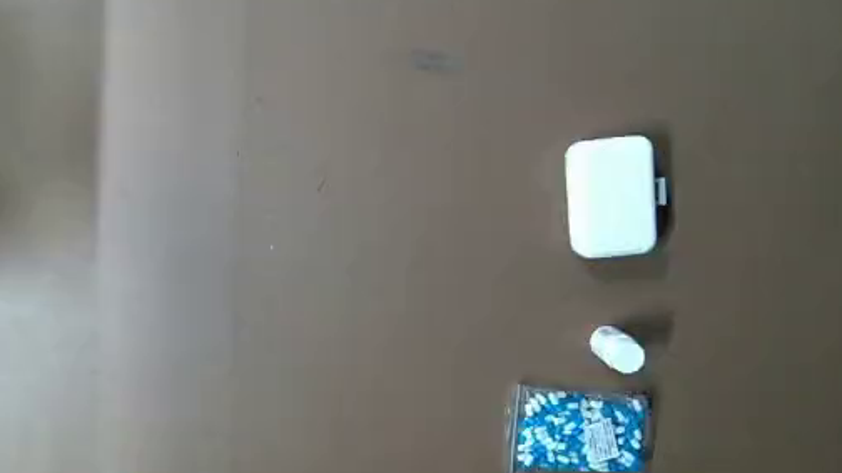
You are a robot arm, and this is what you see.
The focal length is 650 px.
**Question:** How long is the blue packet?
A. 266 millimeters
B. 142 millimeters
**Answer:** B

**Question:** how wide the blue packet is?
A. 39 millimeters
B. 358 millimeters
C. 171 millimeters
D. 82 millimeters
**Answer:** D

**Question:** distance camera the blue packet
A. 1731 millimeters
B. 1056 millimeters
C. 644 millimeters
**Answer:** C

